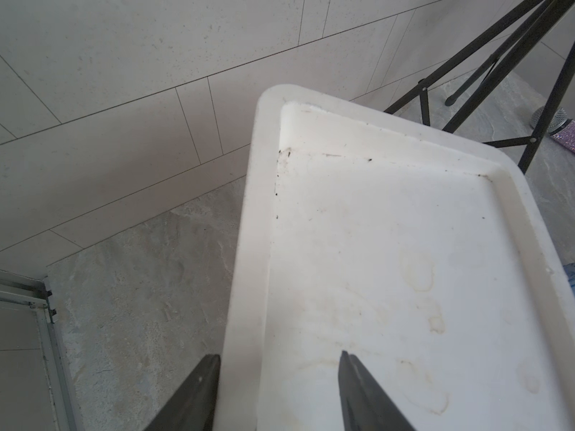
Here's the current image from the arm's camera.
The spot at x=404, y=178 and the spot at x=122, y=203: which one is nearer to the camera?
The spot at x=404, y=178
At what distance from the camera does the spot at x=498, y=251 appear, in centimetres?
15.9 cm
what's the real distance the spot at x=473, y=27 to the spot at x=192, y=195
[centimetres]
61.6 cm
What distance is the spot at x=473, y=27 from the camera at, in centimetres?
49.1 cm
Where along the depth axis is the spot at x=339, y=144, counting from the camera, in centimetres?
16.2 cm
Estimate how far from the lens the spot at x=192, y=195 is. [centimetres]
41.3 cm
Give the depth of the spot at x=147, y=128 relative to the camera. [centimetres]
29.1 cm
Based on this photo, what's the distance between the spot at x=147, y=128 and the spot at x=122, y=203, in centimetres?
12.4 cm
